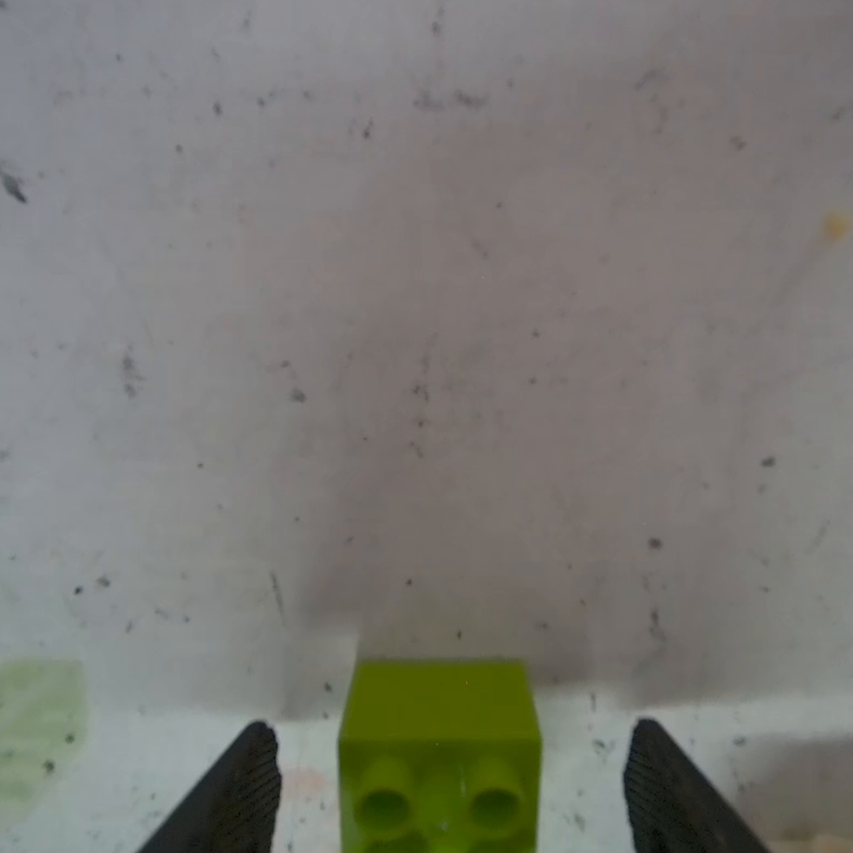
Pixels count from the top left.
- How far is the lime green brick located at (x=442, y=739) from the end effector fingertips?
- 0.017 m
